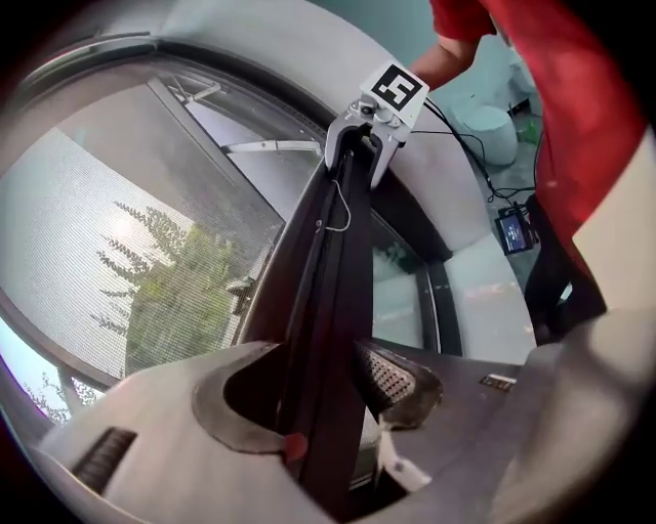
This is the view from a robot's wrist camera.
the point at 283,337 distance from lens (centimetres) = 9
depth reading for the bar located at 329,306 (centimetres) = 11
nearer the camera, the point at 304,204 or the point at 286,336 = point at 286,336
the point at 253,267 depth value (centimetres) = 48
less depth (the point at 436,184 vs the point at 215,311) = point at 215,311
